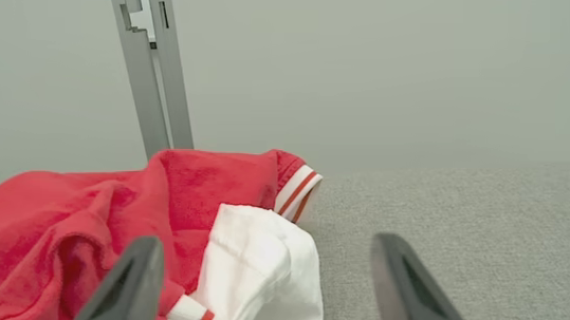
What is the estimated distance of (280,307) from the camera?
9.57 inches

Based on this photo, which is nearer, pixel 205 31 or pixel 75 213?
pixel 75 213

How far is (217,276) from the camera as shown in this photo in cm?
21.6

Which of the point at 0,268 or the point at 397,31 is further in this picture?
the point at 397,31

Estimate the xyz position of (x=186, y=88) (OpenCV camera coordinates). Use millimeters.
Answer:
(-142, -104, 761)

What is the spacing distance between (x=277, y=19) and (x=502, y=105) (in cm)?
34.1

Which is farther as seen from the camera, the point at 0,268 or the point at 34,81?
the point at 34,81

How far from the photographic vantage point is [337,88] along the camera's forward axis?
0.761 m

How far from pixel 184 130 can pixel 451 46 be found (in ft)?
1.288

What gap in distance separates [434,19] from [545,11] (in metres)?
0.142

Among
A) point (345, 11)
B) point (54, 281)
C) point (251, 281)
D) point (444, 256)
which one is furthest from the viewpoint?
point (345, 11)

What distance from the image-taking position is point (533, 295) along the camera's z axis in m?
0.322

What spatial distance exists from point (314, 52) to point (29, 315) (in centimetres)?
63.3

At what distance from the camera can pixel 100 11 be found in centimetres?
71.8

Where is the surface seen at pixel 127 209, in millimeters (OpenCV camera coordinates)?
(-63, 20, 205)

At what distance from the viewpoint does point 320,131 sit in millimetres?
786

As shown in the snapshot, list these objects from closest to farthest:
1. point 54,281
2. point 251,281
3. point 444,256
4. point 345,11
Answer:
point 54,281 < point 251,281 < point 444,256 < point 345,11

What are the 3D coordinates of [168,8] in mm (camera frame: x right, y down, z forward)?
(-157, -204, 718)

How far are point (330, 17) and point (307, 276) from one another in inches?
21.06

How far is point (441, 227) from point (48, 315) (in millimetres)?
307

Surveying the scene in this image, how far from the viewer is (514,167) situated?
0.492 metres

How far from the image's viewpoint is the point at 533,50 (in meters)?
0.740

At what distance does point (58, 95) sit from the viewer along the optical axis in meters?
0.765
